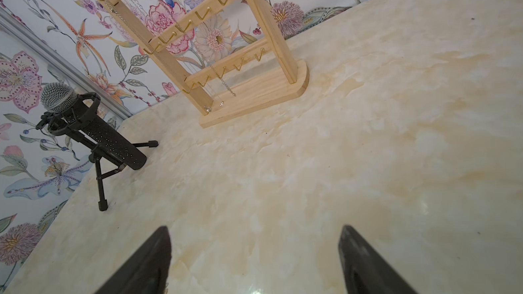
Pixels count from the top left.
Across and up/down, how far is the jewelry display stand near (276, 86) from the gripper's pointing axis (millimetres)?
Right by 36 millimetres; down by 49 millimetres

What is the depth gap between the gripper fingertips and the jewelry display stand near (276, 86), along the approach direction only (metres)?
0.32 metres

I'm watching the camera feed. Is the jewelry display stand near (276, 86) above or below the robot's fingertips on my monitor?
Above

